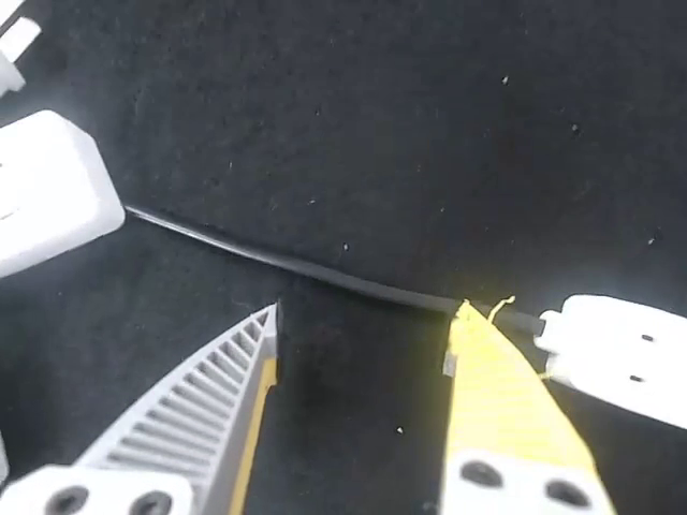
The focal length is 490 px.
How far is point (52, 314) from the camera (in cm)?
13.8
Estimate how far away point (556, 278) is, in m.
0.161
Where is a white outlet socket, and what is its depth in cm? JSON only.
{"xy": [623, 354], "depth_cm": 14.0}
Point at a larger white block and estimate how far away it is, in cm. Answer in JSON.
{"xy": [48, 193], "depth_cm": 12.2}
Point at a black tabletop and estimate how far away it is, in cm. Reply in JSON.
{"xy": [354, 118], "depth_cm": 15.8}
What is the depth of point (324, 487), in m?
0.142
